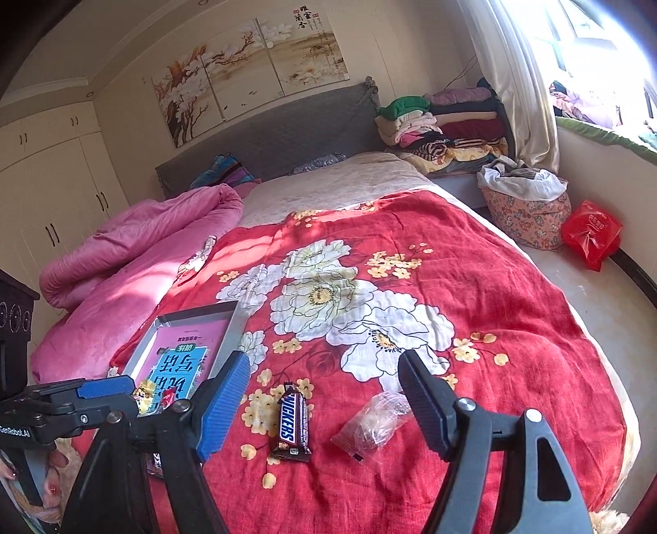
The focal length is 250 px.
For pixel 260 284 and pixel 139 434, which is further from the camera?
pixel 260 284

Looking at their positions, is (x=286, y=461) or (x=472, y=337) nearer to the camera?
(x=286, y=461)

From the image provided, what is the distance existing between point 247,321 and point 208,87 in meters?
2.483

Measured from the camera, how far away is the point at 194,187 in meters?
1.888

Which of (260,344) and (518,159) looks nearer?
(260,344)

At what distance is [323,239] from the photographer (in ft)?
1.871

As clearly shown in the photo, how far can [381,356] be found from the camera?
0.263 meters

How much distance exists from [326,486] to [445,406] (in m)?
0.168

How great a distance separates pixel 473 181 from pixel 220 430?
1.657 metres

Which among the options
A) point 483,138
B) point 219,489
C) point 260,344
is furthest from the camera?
point 483,138

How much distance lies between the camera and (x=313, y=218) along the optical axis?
0.669 meters

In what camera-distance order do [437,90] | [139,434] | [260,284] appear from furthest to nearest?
[437,90], [260,284], [139,434]

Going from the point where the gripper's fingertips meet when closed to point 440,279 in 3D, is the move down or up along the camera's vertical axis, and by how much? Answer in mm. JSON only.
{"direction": "up", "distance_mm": 48}

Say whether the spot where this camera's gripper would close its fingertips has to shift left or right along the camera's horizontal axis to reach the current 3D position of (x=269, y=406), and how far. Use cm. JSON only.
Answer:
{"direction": "left", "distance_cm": 6.4}

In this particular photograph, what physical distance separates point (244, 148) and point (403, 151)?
1.300 metres

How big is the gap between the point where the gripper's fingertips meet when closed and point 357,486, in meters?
0.136

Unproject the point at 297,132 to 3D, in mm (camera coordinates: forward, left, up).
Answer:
(1761, 229, 1254)

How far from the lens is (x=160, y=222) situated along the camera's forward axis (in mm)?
784

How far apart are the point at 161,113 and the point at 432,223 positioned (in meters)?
2.790

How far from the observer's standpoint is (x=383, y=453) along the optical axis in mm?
180

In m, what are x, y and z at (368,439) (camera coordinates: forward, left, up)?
(0.174, -0.034, -0.122)

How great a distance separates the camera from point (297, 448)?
207 millimetres

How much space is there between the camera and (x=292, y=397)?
0.240m

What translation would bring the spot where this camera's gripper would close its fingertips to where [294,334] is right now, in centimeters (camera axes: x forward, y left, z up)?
(20.9, 4.4, -2.8)

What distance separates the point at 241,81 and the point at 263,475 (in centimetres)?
259.2

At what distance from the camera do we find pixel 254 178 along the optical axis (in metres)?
1.960

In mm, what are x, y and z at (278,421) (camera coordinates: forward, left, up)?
(240, 51, -143)
